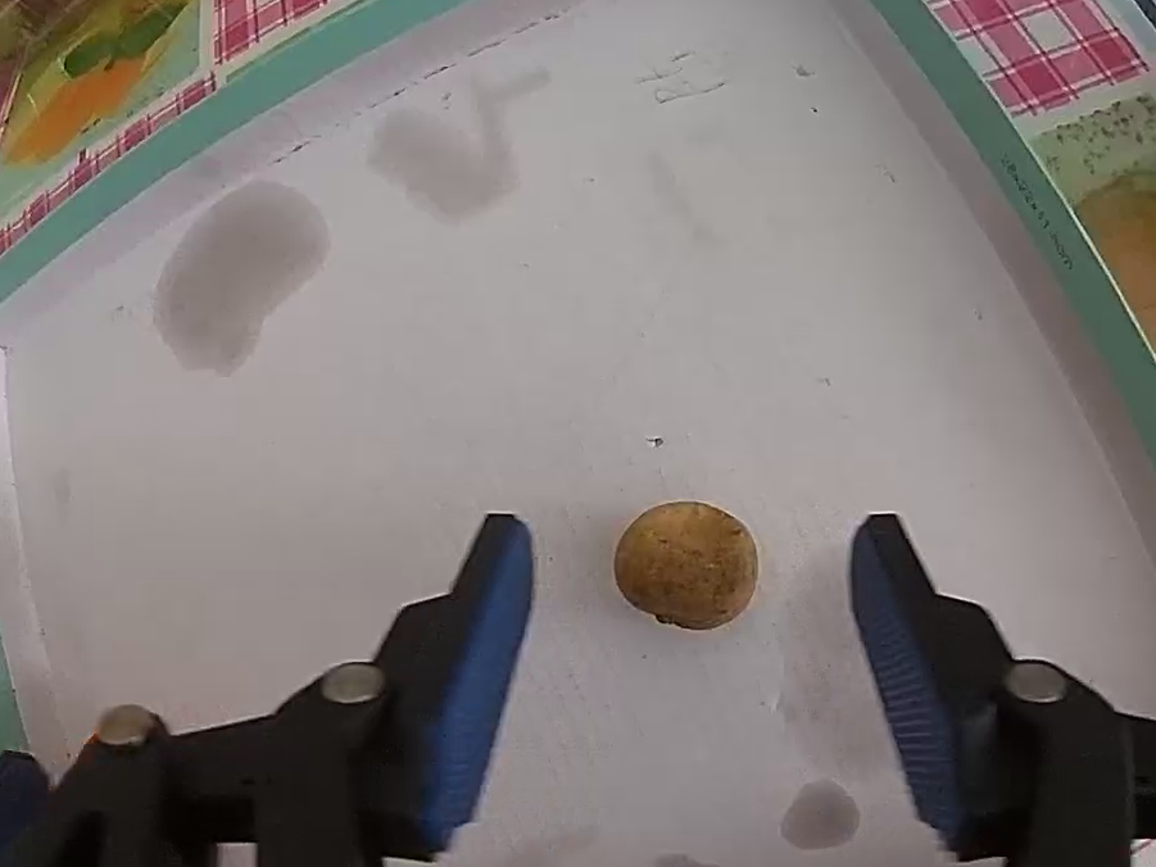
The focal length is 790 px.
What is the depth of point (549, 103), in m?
0.184
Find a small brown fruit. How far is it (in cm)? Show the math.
Location: (684, 564)
Endpoints: (613, 566), (758, 566)
Apparent span = 758 - 613 = 145 px
Actual span ~ 2.6 cm
Distance from the camera = focal length * actual span / apparent span = 790 * 2.6 / 145 = 14.2 cm
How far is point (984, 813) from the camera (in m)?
0.062
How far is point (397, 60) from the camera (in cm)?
18.3
